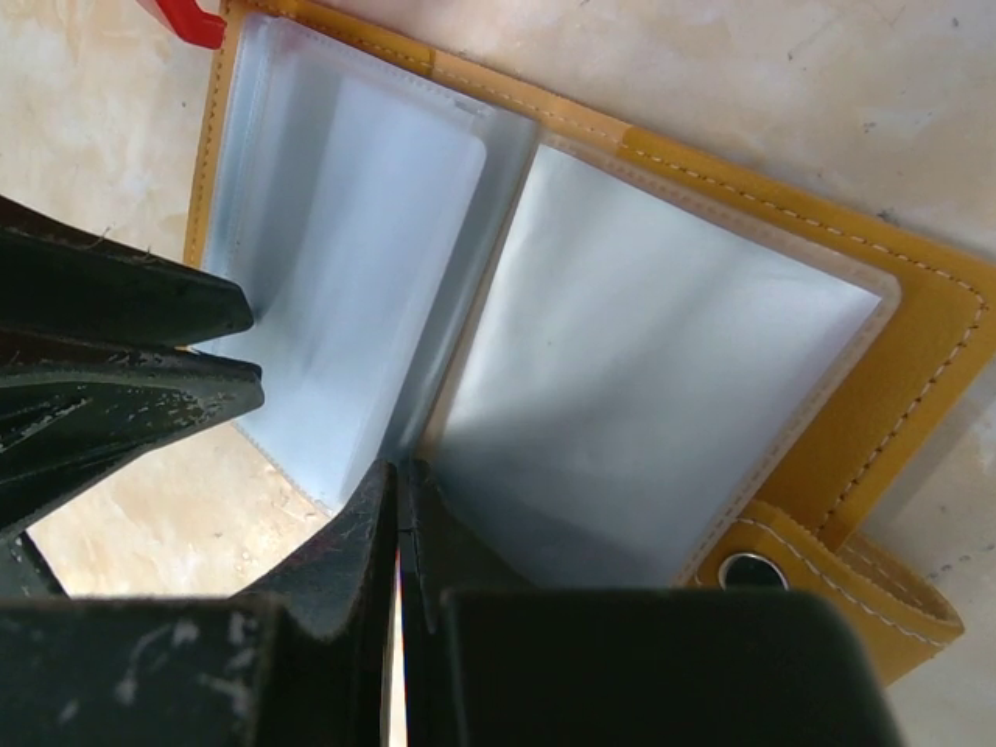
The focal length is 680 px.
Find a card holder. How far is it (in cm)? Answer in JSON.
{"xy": [766, 327], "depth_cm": 9.3}
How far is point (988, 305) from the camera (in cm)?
8.7
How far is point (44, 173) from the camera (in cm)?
22.4
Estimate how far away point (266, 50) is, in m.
0.143
